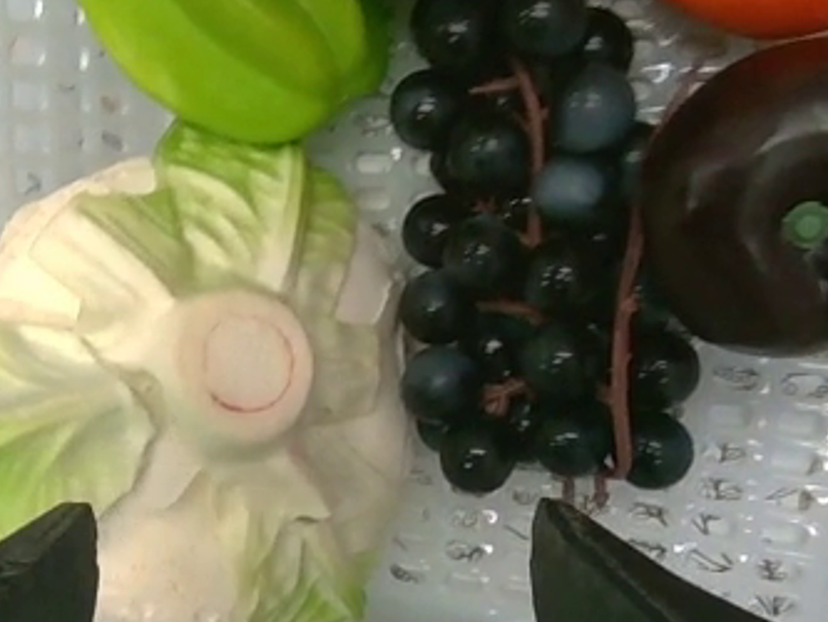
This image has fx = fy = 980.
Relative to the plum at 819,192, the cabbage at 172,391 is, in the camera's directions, 11 cm left, 3 cm down and 3 cm forward.
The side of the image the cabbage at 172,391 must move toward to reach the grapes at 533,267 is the right.
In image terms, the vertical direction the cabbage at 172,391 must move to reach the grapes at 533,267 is up.
